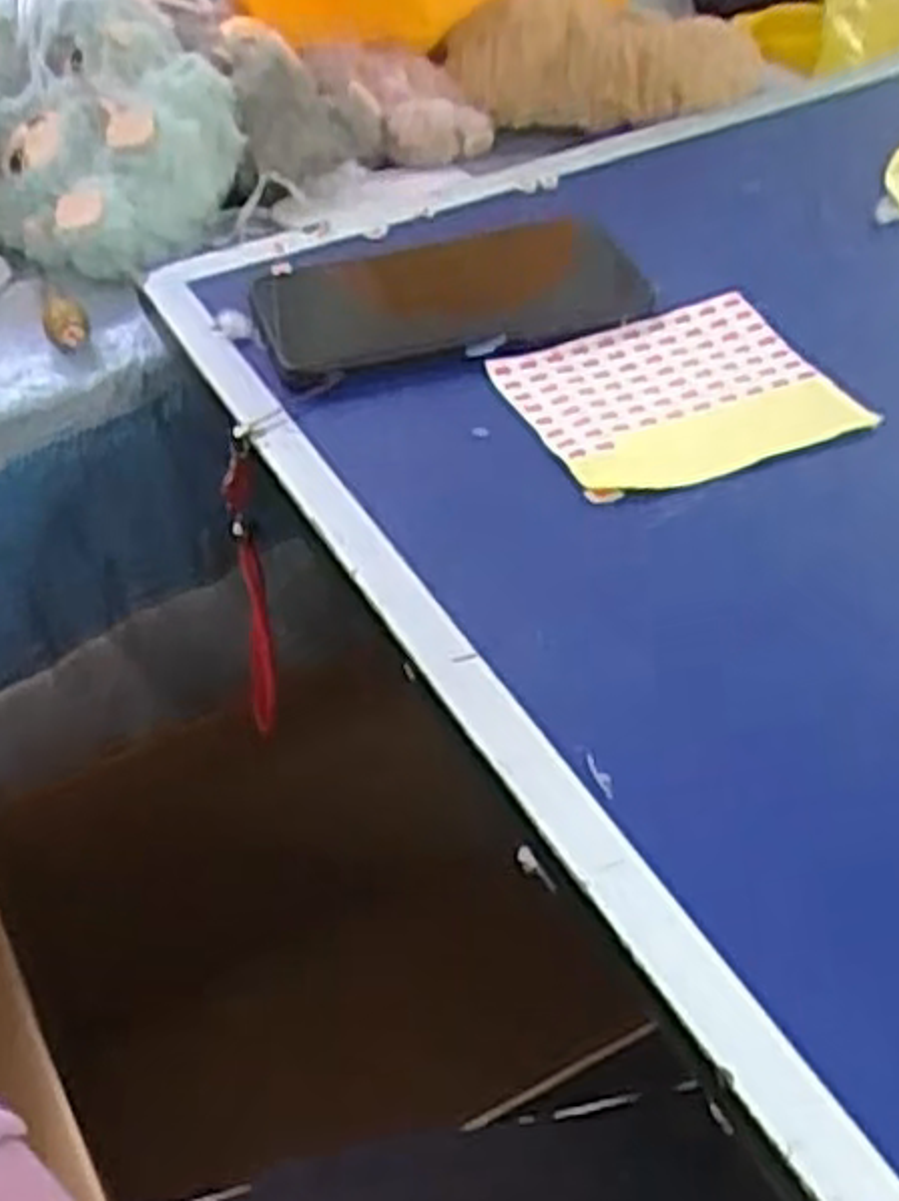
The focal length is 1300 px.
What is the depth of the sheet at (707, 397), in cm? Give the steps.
Edges: (484, 364), (880, 421)
Real size ≈ 16.1 cm
Apparent size = √((880 − 484)² + (421 − 364)²) = 400 px
Depth = focal length × real size ÷ apparent size = 1300 × 16.1 ÷ 400 = 52.3 cm
